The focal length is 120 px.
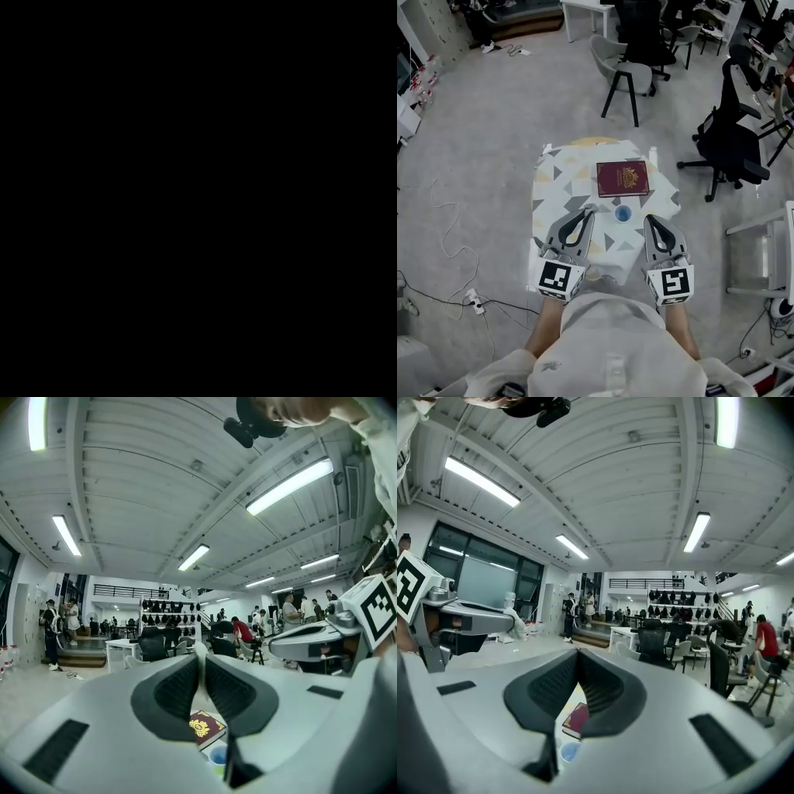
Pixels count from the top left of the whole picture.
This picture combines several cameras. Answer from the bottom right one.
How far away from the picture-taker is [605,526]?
2.270 metres

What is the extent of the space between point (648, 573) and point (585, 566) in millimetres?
4137

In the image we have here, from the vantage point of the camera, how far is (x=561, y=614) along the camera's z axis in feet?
13.479

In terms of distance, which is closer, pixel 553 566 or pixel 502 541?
pixel 502 541

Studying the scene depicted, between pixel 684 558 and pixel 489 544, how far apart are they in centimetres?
570.1

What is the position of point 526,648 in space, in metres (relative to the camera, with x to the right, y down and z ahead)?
(-1.604, 1.292, 2.365)

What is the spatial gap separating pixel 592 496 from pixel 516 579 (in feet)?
10.322

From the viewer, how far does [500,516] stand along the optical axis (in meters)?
1.727

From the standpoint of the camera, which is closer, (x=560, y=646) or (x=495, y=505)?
(x=495, y=505)

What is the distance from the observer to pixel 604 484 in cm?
128.9

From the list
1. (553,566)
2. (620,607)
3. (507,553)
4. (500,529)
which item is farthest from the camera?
(620,607)

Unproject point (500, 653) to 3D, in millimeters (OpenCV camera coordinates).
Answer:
(-1871, 1210, 1760)

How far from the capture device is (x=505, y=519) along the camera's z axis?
72.85 inches

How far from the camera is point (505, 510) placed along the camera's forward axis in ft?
5.288

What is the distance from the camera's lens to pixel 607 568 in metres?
4.345

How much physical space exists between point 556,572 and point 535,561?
0.909m

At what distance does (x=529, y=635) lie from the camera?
3.042 meters
